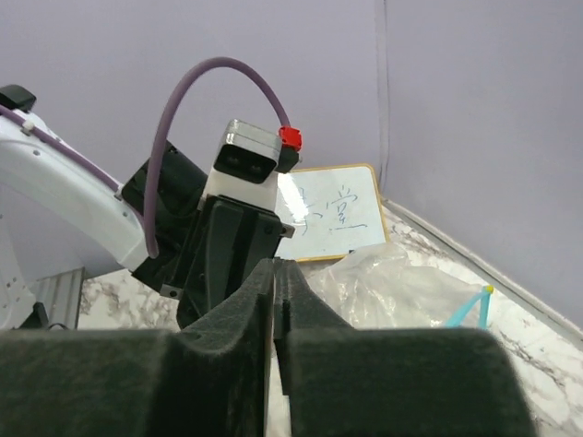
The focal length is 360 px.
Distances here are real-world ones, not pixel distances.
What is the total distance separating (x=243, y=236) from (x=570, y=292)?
559 millimetres

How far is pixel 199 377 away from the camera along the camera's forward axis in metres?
0.037

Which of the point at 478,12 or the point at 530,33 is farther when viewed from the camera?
the point at 478,12

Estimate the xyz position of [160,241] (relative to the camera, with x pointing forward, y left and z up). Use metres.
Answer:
(0.355, 0.129, -0.022)

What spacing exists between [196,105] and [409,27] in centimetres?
45.0

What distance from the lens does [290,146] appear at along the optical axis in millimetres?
279

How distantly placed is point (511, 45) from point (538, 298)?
0.411 meters

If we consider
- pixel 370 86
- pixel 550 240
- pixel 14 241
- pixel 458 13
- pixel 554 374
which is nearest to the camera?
pixel 554 374

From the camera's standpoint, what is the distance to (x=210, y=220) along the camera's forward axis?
0.261 metres

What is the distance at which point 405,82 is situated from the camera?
77.6 centimetres

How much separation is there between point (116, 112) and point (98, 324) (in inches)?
15.42

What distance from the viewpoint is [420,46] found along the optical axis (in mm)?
705

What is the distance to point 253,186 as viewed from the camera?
284mm

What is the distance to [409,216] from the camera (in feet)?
2.837

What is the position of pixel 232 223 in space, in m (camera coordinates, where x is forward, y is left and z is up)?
(0.264, 0.042, -0.004)

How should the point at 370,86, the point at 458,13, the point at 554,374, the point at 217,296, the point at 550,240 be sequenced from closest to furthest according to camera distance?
the point at 217,296
the point at 554,374
the point at 550,240
the point at 458,13
the point at 370,86

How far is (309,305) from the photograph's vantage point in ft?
0.306

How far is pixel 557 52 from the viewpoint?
0.474 metres

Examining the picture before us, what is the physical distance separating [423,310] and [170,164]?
35.3 cm

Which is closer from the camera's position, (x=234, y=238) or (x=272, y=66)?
(x=234, y=238)

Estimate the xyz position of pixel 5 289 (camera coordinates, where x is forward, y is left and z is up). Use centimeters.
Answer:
(43.5, 34.7, -8.6)

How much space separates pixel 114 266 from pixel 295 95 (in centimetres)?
55.9
